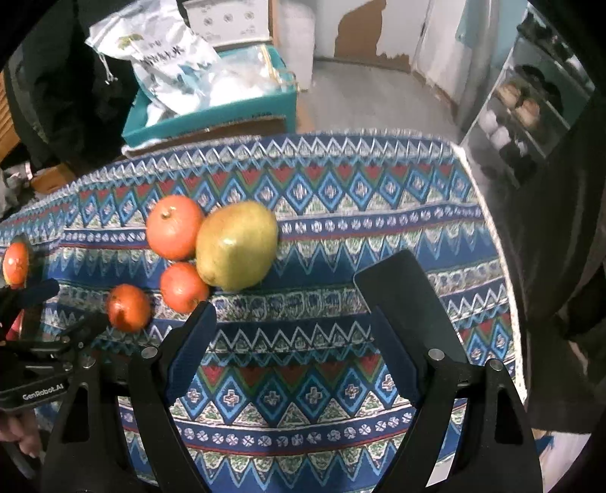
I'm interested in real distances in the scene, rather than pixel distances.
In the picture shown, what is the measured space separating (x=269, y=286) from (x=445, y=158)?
280 millimetres

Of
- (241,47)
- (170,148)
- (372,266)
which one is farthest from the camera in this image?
(241,47)

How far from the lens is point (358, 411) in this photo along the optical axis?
163 mm

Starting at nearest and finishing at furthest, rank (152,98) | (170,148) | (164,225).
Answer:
1. (164,225)
2. (170,148)
3. (152,98)

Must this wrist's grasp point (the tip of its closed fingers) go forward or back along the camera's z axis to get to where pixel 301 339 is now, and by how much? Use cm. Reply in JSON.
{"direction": "forward", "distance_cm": 7.1}

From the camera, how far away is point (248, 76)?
0.363 meters

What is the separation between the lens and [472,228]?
216mm

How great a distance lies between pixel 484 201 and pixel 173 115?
57.5 cm

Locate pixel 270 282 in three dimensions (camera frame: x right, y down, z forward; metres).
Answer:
(-0.022, 0.036, 0.223)

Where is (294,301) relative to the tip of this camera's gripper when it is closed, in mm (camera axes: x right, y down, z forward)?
(0, 16, 87)

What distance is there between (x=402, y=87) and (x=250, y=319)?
148.9 cm

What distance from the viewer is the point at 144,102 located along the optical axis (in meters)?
0.401

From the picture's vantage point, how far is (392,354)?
0.277 ft

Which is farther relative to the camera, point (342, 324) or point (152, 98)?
point (152, 98)

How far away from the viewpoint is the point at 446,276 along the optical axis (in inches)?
8.37

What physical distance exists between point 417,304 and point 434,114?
126.0 centimetres

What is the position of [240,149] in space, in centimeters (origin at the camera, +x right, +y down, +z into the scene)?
(-6.2, -11.2, 25.2)

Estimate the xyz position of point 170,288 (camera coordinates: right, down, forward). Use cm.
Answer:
(-10.4, 3.6, 17.7)

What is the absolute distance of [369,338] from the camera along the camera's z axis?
0.198 m

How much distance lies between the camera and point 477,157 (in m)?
0.752

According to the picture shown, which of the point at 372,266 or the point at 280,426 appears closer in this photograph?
the point at 280,426

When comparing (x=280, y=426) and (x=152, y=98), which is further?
(x=152, y=98)

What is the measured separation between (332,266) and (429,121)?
1158 mm

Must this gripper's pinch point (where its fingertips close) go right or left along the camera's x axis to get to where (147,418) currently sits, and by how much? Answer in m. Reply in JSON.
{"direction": "left", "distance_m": 0.042}

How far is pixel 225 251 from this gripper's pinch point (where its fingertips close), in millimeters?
77

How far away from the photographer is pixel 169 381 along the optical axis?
62mm

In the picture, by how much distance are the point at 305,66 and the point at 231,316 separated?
3.515 ft
